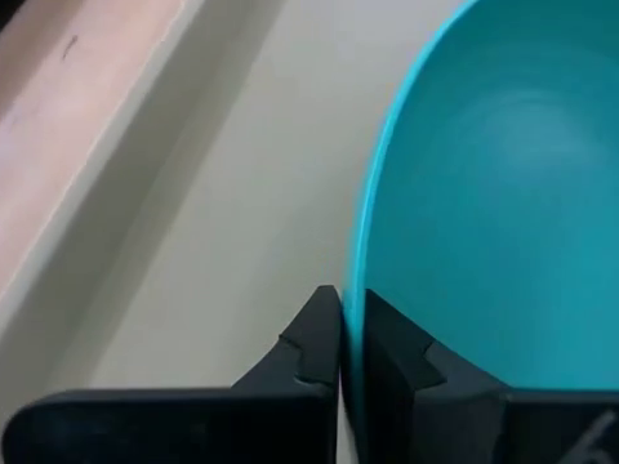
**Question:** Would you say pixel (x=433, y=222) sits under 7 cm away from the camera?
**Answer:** no

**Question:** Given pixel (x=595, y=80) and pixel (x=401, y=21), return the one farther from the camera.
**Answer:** pixel (x=401, y=21)

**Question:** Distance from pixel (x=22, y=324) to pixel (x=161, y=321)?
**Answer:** approximately 4.9 cm

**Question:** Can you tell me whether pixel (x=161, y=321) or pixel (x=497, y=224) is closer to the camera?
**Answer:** pixel (x=497, y=224)

